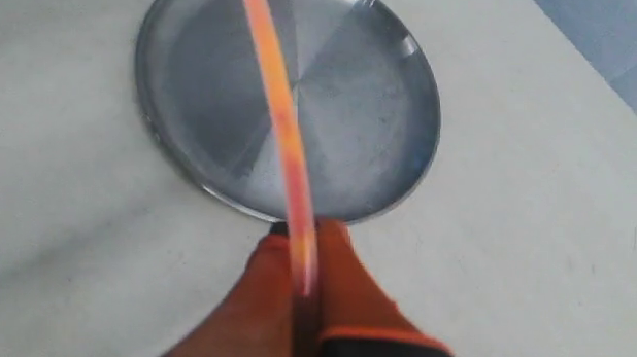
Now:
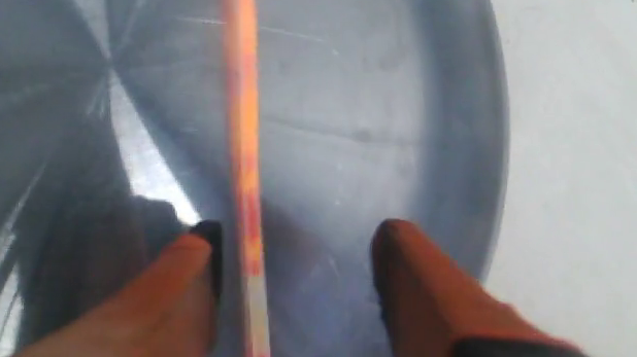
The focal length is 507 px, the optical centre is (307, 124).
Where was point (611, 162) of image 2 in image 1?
[497, 159]
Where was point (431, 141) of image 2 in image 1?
[410, 133]
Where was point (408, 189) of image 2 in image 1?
[400, 148]
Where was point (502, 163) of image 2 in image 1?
[438, 141]
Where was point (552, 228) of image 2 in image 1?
[465, 178]
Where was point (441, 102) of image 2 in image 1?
[415, 120]
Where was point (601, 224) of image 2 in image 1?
[490, 182]
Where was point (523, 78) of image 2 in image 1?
[453, 119]
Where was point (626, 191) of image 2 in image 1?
[504, 172]
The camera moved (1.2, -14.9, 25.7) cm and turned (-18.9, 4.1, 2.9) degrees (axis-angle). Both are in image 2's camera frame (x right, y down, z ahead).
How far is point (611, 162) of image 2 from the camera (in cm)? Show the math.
Same point in image 1: (497, 159)
Lens distortion: small
Corrected for the turn = (497, 159) rotated by (18.9, -4.1, -2.9) degrees = (459, -19)
Parallax in y = -19 - 162 = -181 px
Pixels from centre = -19 - 124 = -143 px
Depth = (focal length × move down - pixels from centre × move ahead) / parallax = (507 × (-14.9) - (-143) × 25.7) / (-181) = (-7554.3 - (-3675.1)) / (-181) = -3879.2 / (-181) = 21.4 cm
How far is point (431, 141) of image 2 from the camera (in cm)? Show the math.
Same point in image 1: (410, 133)
Lens distortion: small
Corrected for the turn = (410, 133) rotated by (18.9, -4.1, -2.9) degrees = (373, -43)
Parallax in y = -43 - 141 = -184 px
Pixels from centre = -43 - 124 = -167 px
Depth = (focal length × move down - pixels from centre × move ahead) / parallax = (507 × (-14.9) - (-167) × 25.7) / (-184) = (-7554.3 - (-4291.9)) / (-184) = -3262.4 / (-184) = 17.7 cm
